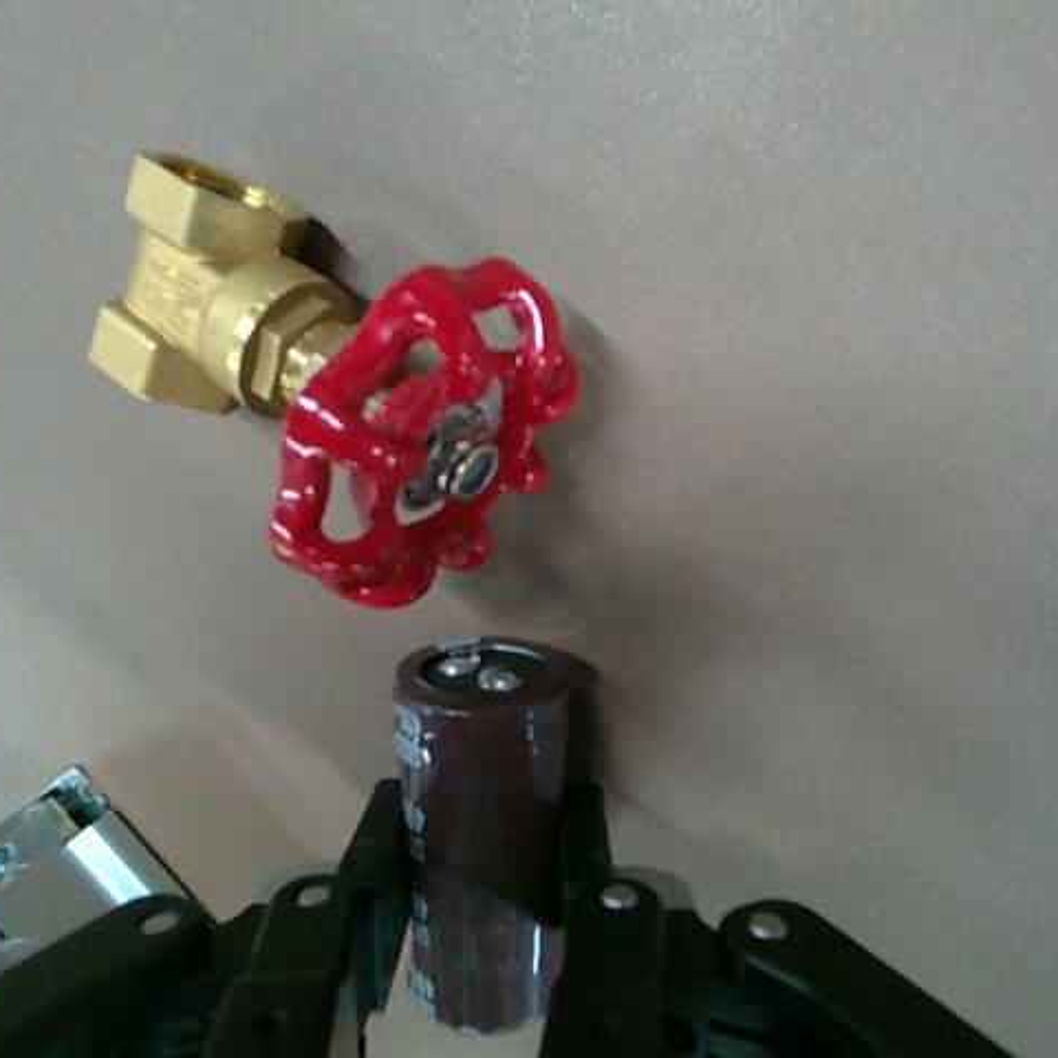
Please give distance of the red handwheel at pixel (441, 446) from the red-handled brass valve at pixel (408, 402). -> 0.4 in
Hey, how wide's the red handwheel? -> 1.8 in
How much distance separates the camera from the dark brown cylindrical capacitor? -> 5.2 in
